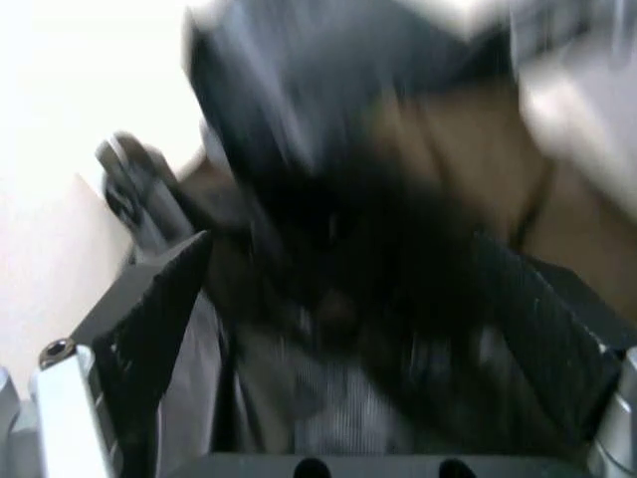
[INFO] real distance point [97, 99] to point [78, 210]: 0.093 meters
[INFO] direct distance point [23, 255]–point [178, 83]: 0.192 meters
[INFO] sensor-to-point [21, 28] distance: 0.305 meters
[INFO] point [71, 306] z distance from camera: 0.252 meters
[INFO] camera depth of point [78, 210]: 0.275 meters
